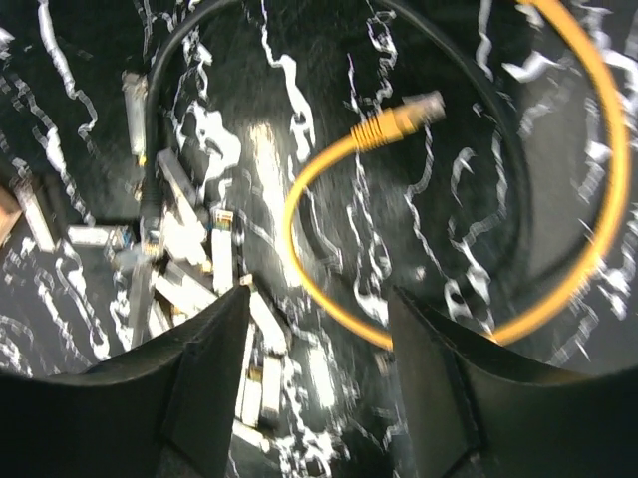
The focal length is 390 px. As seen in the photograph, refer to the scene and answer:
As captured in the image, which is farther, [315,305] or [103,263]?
[103,263]

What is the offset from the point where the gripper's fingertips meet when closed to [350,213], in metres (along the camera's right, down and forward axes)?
(0.017, -0.036, 0.074)

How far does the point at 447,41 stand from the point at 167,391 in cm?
17.4

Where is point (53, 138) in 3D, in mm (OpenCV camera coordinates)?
(-179, -69, 256)

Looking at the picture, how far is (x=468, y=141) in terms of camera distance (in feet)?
0.620

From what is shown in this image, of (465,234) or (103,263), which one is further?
(103,263)

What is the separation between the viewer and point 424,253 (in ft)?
0.728

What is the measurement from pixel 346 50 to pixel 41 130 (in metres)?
0.211

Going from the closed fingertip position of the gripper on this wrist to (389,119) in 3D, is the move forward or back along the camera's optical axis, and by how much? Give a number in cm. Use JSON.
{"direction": "forward", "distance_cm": 4.1}

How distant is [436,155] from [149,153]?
163 millimetres

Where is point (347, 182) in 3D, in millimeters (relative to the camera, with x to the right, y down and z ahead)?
(13, -33, 215)

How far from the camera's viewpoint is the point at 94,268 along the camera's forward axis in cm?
30.2

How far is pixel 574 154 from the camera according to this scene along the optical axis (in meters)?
0.179

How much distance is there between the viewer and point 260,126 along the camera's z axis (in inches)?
8.43

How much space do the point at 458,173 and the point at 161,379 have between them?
0.172 m

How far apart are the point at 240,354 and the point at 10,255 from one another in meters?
0.305

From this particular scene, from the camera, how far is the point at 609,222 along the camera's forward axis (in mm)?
184

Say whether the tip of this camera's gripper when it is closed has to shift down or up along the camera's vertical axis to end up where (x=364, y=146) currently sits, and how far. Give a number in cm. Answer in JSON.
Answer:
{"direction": "up", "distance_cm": 6.9}

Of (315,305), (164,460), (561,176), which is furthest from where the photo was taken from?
(315,305)

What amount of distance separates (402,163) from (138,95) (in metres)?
0.150

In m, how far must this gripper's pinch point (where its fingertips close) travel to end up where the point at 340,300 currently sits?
0.105

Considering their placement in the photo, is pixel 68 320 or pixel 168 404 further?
pixel 68 320

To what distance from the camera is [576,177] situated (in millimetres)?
183

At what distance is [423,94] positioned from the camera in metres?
0.185

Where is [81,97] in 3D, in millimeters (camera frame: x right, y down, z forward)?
(-148, -89, 236)

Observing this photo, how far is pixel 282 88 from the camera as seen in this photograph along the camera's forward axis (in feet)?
0.660

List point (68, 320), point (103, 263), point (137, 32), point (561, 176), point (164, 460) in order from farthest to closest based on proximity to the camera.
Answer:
point (68, 320), point (103, 263), point (137, 32), point (561, 176), point (164, 460)
